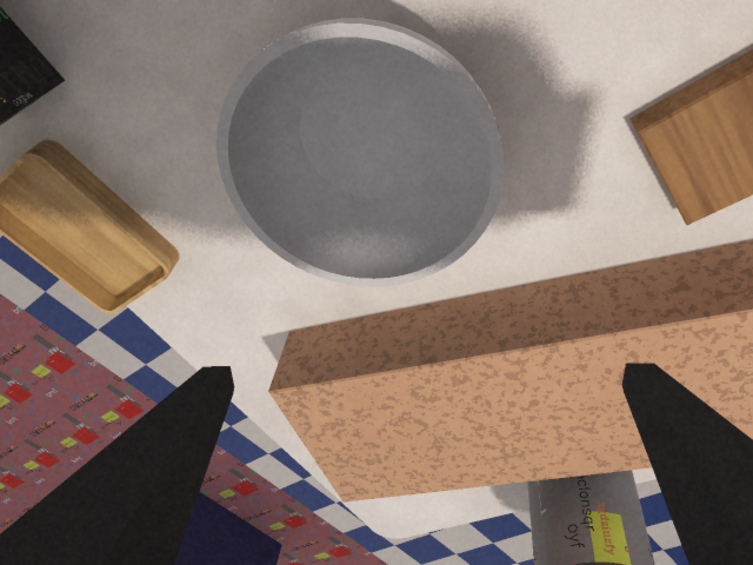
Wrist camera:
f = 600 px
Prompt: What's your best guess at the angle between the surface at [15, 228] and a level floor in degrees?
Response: 90

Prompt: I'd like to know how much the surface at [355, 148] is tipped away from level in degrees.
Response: 0

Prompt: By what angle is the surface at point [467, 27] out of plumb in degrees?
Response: 90

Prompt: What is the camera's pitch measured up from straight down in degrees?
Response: 39

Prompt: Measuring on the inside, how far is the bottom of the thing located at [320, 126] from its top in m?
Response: 0.030

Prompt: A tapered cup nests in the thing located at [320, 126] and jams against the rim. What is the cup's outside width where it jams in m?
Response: 0.088

